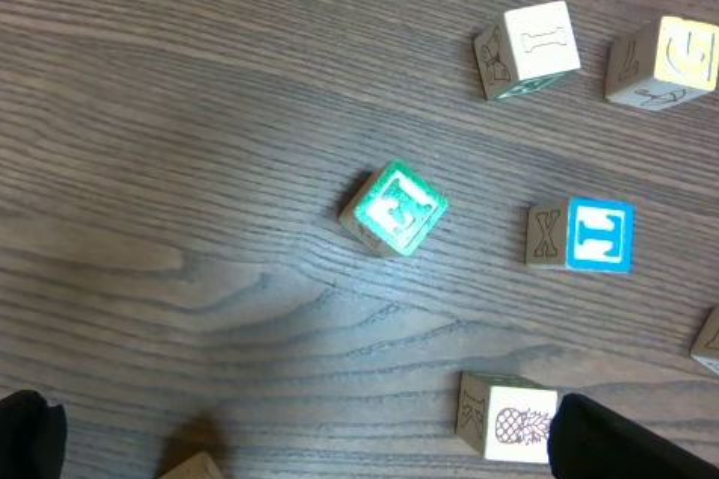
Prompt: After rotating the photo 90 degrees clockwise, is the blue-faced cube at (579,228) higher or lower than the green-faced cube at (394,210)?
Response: Lower

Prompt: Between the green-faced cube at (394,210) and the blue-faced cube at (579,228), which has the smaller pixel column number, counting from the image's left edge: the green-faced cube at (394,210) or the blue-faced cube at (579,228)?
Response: The green-faced cube

